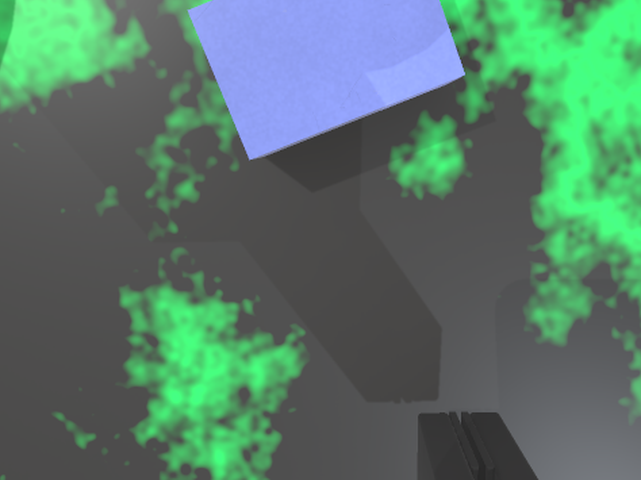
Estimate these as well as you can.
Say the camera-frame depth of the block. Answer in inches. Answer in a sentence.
From where the picture was taken, the block is about 3.8 inches away.
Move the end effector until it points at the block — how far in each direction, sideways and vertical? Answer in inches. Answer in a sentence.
In the wrist camera view, aligning the jaws with the block takes a move of 1.0 inches left and 2.8 inches up.
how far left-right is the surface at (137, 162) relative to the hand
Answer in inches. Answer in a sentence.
Lining my fingers up with the surface at (137, 162) takes a sideways move of 2.4 inches left.
